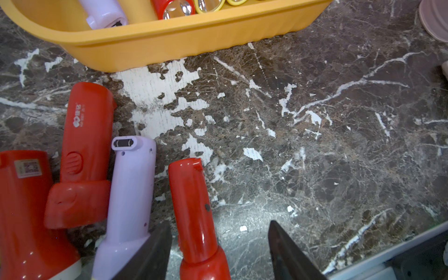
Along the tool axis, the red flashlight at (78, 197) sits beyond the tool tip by 3.2cm.
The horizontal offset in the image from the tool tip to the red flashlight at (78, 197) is 11.5cm to the left.
